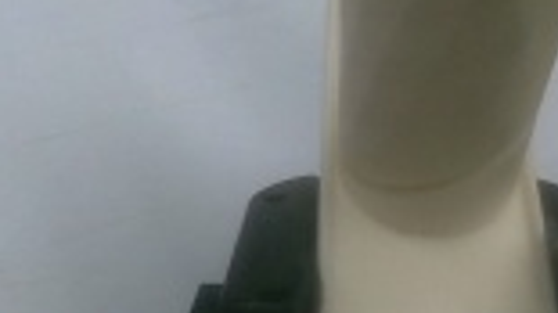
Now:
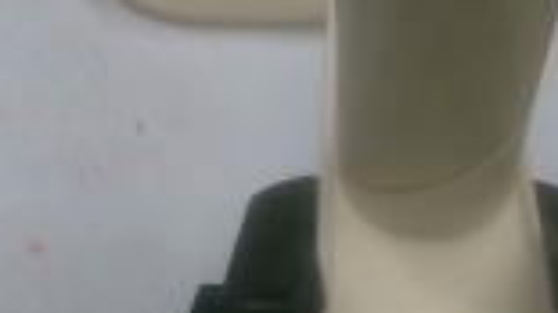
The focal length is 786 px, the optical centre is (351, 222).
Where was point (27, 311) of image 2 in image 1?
out of view
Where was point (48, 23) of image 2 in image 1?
out of view
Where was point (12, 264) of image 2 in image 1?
out of view
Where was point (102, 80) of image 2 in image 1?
out of view
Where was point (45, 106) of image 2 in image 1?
out of view
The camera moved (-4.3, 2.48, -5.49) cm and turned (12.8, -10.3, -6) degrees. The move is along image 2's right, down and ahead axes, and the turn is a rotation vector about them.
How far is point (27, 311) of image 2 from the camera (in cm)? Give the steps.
Same point in image 1: out of view, so can't triangulate
Estimated depth ~ 20.5 cm
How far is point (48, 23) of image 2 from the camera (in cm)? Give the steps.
Same point in image 1: out of view, so can't triangulate
Estimated depth ~ 29.6 cm
